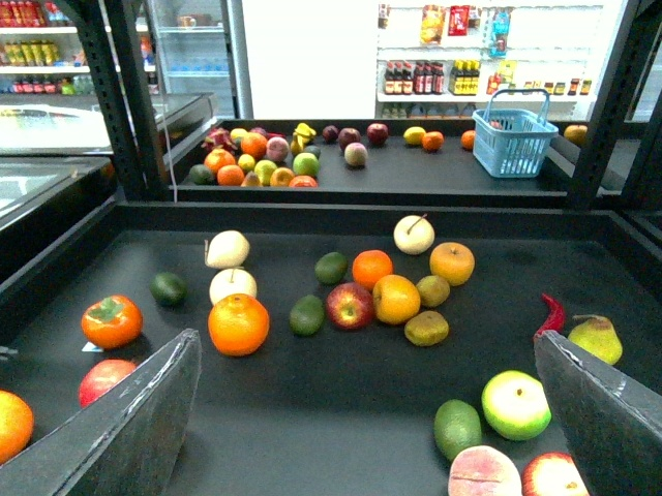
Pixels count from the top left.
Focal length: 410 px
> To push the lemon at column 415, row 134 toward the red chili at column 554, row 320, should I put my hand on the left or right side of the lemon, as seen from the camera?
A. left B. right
A
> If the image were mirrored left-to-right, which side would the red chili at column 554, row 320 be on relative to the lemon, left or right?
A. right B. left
B
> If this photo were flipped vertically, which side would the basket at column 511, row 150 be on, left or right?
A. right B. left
A
